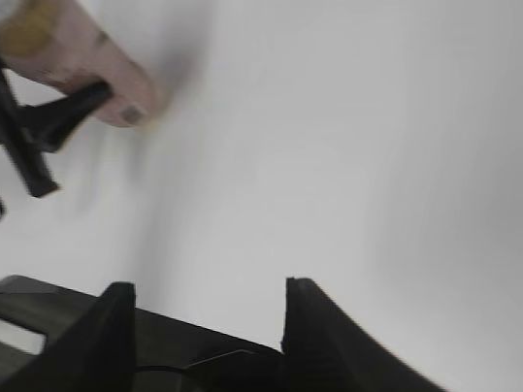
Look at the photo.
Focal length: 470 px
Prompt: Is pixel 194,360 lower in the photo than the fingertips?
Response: yes

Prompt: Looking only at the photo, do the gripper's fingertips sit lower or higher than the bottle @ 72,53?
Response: lower

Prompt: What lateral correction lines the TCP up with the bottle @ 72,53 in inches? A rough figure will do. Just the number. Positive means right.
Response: -4

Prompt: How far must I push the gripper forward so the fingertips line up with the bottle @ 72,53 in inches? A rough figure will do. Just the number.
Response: 11

